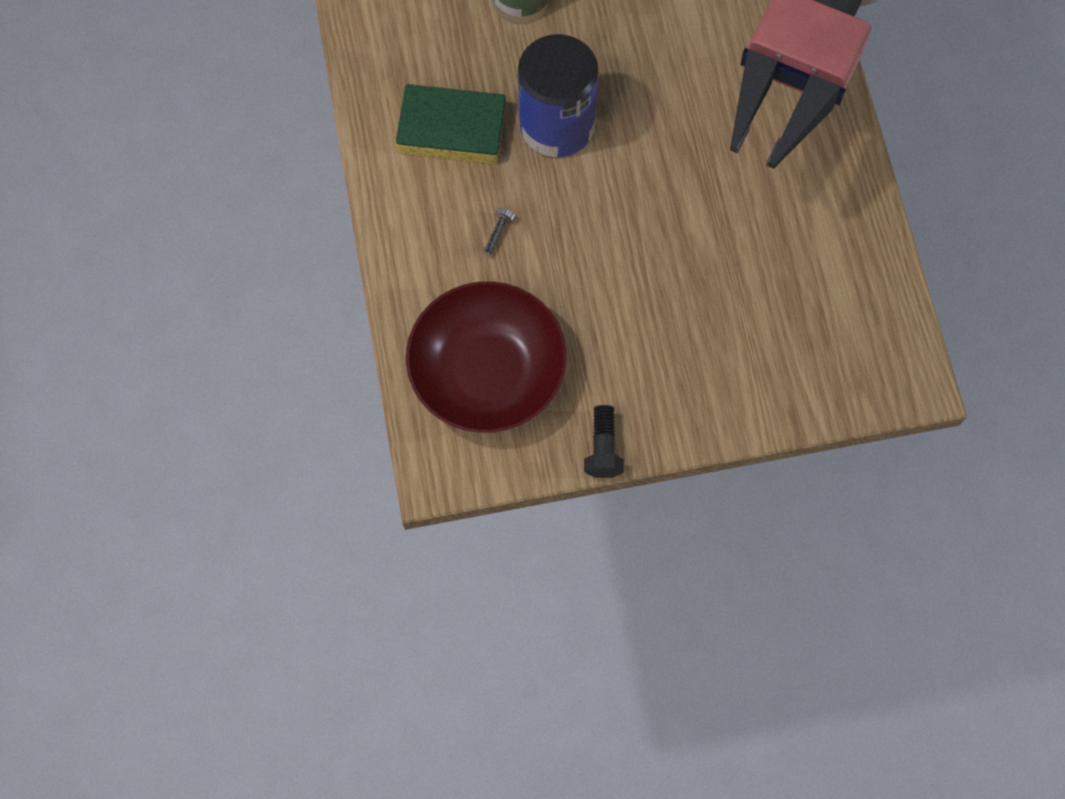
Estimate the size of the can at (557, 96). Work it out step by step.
Actual size ≈ 12.1 cm
Edges: (557, 35), (557, 156)
Size in the image = 156 - 35 = 121 px
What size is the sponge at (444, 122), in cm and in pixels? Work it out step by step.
Actual size ≈ 10.0 cm
Edges: (400, 118), (502, 129)
Size in the image = √((502 - 400)² + (129 - 118)²) = 103 px
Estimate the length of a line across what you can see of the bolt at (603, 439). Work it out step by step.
Actual size ≈ 6.7 cm
Edges: (603, 405), (603, 477)
Size in the image = 477 - 405 = 72 px
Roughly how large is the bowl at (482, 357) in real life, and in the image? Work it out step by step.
Actual size ≈ 14.6 cm
Edges: (406, 357), (565, 357)
Size in the image = 565 - 406 = 159 px
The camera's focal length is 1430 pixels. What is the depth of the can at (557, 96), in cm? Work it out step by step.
Depth = focal length × actual size / size in the image = 1430 × 12.1 / 121 = 143.0 cm
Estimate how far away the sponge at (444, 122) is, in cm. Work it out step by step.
Depth = focal length × actual size / size in the image = 1430 × 10.0 / 103 = 138.8 cm
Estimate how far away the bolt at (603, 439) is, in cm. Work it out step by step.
Depth = focal length × actual size / size in the image = 1430 × 6.7 / 72 = 133.1 cm
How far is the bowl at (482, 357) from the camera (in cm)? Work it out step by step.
Depth = focal length × actual size / size in the image = 1430 × 14.6 / 159 = 131.3 cm
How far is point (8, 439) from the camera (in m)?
2.150
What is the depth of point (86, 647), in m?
2.053
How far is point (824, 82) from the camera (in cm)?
125.8
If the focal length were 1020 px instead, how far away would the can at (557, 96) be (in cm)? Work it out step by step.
Depth = focal length × actual size / size in the image = 1020 × 12.1 / 121 = 102.0 cm
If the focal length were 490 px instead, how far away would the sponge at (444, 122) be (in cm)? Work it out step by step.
Depth = focal length × actual size / size in the image = 490 × 10.0 / 103 = 47.6 cm
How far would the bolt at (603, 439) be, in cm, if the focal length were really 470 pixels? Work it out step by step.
Depth = focal length × actual size / size in the image = 470 × 6.7 / 72 = 43.7 cm
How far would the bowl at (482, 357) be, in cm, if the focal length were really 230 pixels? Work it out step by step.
Depth = focal length × actual size / size in the image = 230 × 14.6 / 159 = 21.1 cm
